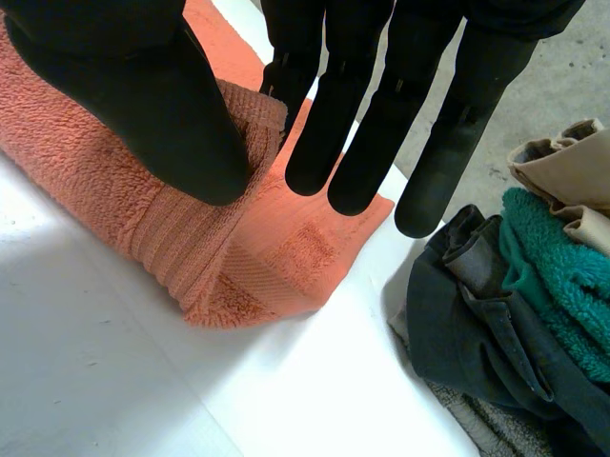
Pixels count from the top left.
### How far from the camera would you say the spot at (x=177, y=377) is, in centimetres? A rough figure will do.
About 14 centimetres from the camera.

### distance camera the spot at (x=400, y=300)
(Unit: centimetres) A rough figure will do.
It's roughly 30 centimetres from the lens.

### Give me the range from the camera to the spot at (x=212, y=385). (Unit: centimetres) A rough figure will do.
The camera is 15 centimetres from the spot at (x=212, y=385).

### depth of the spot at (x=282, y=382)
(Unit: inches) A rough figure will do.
That's 7 inches.

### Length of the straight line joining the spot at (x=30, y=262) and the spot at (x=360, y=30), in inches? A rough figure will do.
It comes to 5 inches.

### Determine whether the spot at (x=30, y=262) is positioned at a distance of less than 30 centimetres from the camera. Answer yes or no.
Yes

